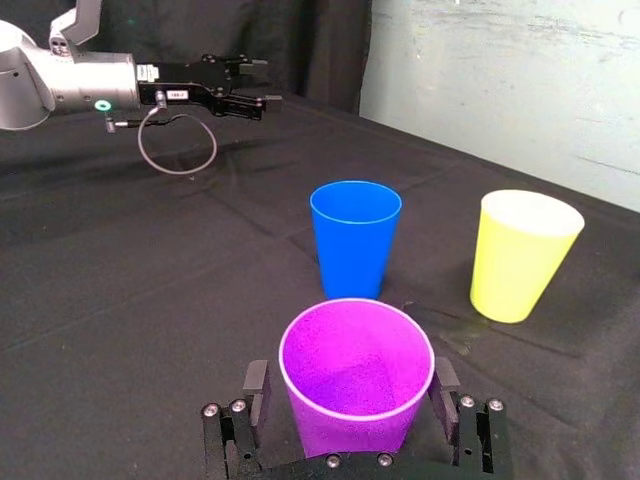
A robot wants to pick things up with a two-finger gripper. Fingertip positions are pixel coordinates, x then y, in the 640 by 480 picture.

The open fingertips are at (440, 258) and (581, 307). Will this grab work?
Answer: No

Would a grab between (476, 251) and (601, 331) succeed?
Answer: No

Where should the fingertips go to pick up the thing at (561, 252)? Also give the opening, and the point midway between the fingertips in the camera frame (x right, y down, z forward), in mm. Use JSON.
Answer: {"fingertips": [[458, 229], [585, 265]], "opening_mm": 85, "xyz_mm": [137, 0, 276]}

